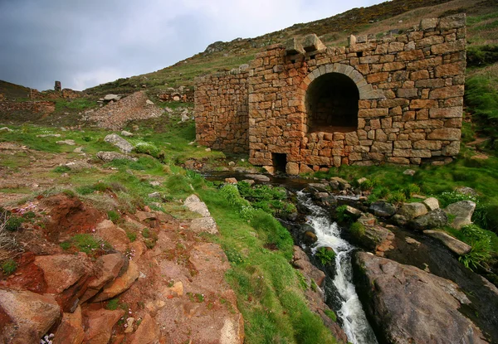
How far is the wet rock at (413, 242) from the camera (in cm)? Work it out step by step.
Edges: (404, 238), (419, 245)
Actual size: about 37.0 cm
Size in the image = sqrt((419 - 404)^2 + (245 - 238)^2) = 17 px
Focal length: about 260 px
Distance from the camera = focal length * actual size / size in the image = 260 * 37.0 / 17 = 565.9 cm
